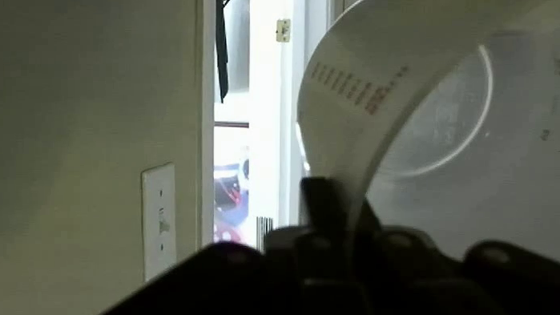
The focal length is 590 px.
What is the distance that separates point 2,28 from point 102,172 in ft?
0.568

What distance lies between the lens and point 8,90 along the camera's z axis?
0.417 m

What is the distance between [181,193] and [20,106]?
10.96 inches

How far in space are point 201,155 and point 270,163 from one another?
1104 millimetres

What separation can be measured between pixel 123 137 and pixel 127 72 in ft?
0.209

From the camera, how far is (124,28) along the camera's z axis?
21.48 inches

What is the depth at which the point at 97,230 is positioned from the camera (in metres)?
0.539

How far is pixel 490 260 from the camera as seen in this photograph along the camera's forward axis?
4.83 inches

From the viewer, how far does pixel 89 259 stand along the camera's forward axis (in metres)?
0.534

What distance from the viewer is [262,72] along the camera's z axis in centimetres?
180.0

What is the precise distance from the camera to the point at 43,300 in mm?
483

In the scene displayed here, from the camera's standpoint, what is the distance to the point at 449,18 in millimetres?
155

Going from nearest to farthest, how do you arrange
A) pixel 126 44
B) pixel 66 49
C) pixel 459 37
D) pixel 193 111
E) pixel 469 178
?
1. pixel 459 37
2. pixel 469 178
3. pixel 66 49
4. pixel 126 44
5. pixel 193 111

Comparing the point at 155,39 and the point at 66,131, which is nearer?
the point at 66,131

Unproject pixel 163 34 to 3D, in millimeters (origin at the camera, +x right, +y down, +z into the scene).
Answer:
(-124, -131, 614)

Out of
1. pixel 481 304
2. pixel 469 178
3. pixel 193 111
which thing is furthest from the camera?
pixel 193 111

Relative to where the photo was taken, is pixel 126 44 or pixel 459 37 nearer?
pixel 459 37

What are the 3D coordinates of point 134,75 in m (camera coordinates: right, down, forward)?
(-0.145, -0.081, 0.568)

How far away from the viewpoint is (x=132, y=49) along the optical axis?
0.563 meters

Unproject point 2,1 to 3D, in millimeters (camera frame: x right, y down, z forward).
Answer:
(-200, -113, 403)

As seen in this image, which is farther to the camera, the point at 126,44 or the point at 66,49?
the point at 126,44

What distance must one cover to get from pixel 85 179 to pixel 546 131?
1.300 feet

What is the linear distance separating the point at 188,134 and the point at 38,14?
0.898ft
